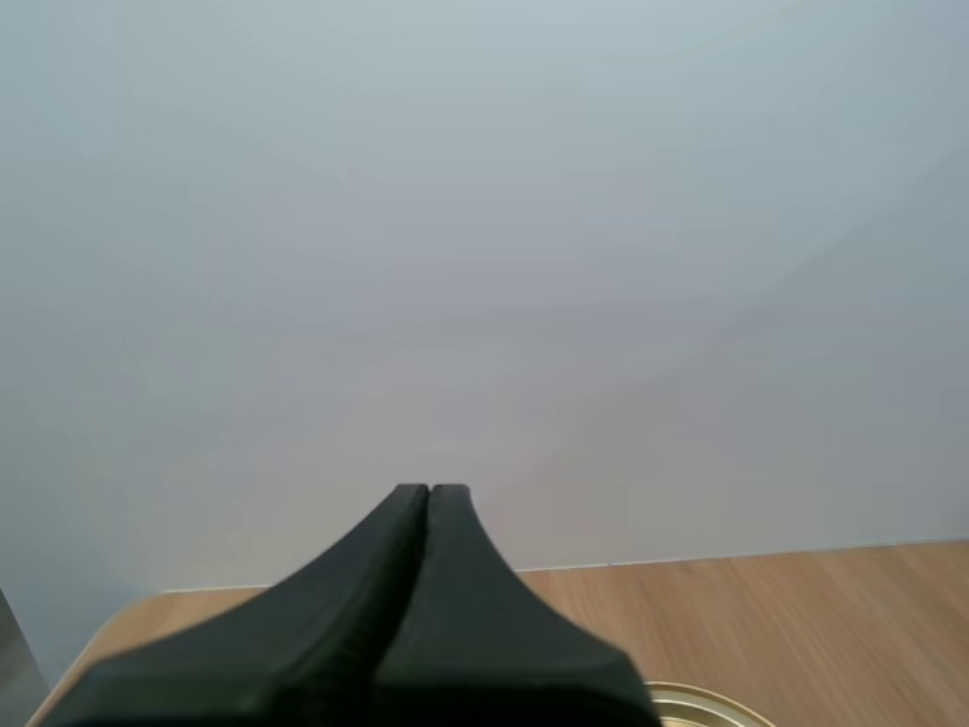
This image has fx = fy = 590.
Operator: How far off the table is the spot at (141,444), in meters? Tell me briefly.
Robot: Relative to the table, the height of the spot at (141,444) is 0.164 metres.
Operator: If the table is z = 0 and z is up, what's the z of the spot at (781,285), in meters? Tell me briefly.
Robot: Relative to the table, the height of the spot at (781,285) is 0.276 metres.
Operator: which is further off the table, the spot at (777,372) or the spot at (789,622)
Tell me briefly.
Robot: Of the spot at (777,372) and the spot at (789,622), the spot at (777,372) is higher.
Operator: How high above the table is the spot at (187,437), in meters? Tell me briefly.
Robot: Relative to the table, the height of the spot at (187,437) is 0.168 metres.
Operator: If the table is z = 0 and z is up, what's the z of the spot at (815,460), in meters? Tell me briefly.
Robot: The spot at (815,460) is 0.104 metres above the table.
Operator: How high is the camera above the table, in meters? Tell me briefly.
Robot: The lens's height over the table is 0.402 metres.
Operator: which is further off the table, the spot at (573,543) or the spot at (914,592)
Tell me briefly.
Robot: The one that's higher is the spot at (573,543).
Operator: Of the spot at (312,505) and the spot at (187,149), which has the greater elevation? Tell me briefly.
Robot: The one that's higher is the spot at (187,149).
